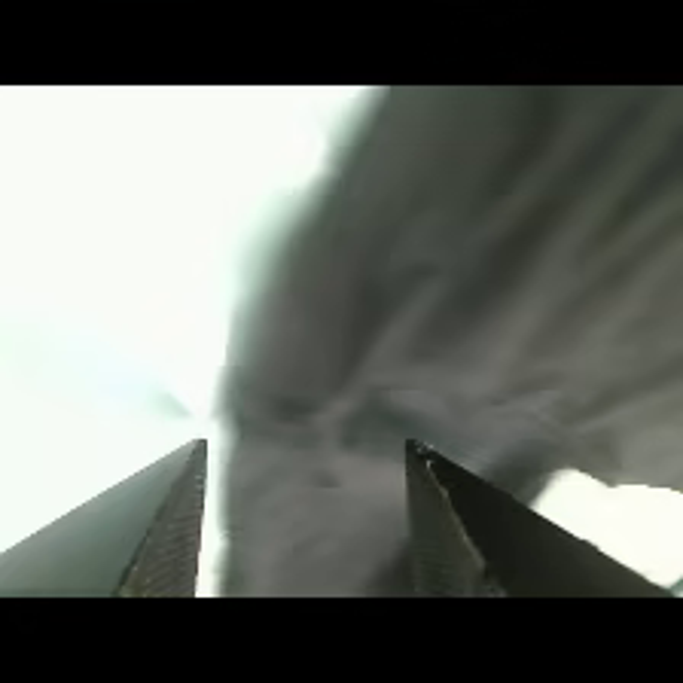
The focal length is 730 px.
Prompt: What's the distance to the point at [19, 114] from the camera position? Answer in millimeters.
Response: 104 mm

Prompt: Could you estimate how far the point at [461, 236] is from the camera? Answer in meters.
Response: 0.171 m

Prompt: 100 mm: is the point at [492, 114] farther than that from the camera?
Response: yep

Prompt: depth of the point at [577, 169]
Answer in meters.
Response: 0.173 m

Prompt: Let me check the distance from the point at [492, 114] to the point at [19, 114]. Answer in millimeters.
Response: 90 mm

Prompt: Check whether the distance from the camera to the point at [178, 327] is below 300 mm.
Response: yep

